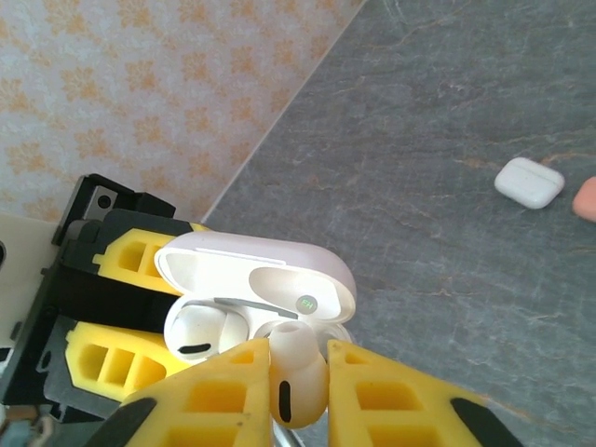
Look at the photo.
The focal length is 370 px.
If I'm looking through this camera, how far away is the point at (359,203)? Answer: Depth: 51.5 cm.
does the point at (531,331) sit closer to the lens than the small white bent-stem earbud @ (296,367) does
Answer yes or no. Answer: no
Find the depth of the point at (372,282). Answer: Somewhere near 45.5 cm.
what is distance of the point at (281,187) to the camera Answer: It's about 62.5 cm away.
please estimate depth for the point at (229,322) Answer: About 10.6 cm from the camera.
